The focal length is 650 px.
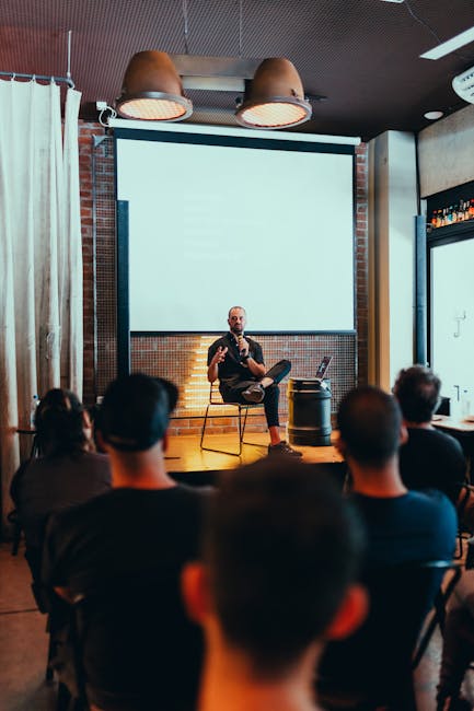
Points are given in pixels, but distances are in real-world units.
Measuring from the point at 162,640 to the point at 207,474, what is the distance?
3237mm

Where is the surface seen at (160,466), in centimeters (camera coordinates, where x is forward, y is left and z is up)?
(159, 19, -27)

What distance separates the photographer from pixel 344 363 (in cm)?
646

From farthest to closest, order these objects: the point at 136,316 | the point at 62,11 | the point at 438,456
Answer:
the point at 136,316
the point at 62,11
the point at 438,456

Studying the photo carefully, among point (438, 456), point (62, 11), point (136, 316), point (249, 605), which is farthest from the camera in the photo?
point (136, 316)

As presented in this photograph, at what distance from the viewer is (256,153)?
6129mm

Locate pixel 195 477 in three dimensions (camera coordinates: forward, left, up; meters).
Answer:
(4.58, 0.30, -0.87)

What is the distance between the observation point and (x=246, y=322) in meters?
6.05

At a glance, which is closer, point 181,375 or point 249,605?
point 249,605

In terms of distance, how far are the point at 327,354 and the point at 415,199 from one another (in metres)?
1.76

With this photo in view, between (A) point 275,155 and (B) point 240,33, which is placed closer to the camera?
(B) point 240,33

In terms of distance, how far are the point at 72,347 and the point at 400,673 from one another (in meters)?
3.32

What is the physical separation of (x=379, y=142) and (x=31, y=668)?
18.4ft

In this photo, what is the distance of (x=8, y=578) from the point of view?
11.9 ft

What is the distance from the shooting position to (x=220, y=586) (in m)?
0.66

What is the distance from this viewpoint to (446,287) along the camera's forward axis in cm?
627

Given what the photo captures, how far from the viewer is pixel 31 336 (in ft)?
13.7

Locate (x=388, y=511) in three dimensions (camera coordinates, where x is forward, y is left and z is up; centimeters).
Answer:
(149, -35, -36)

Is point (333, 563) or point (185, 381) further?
point (185, 381)

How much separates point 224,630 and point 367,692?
99 cm

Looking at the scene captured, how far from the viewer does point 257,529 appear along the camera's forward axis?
655 mm

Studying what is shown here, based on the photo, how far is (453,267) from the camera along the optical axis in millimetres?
6109

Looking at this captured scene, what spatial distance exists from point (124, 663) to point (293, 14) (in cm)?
395
